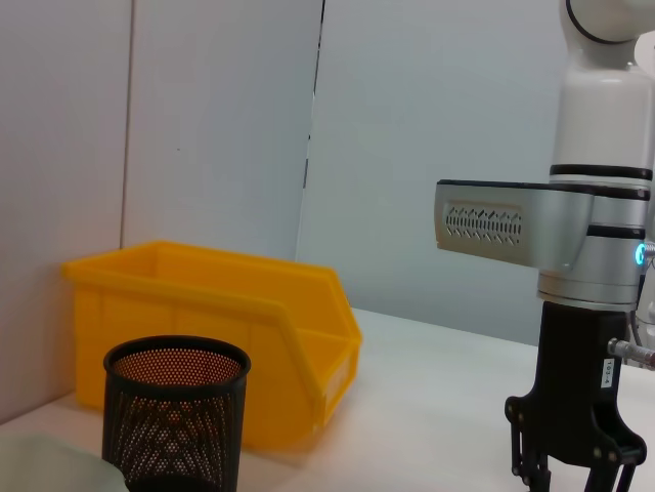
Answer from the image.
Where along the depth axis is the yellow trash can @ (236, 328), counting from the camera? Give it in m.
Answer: Close to 0.451 m.
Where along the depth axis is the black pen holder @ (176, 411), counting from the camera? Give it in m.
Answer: Close to 0.328 m.
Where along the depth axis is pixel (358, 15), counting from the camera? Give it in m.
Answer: Close to 0.894 m.
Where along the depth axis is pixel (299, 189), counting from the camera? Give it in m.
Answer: Close to 0.936 m.
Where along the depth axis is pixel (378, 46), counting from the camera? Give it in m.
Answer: Close to 0.896 m.
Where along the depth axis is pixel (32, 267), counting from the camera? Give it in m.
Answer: Close to 0.475 m.
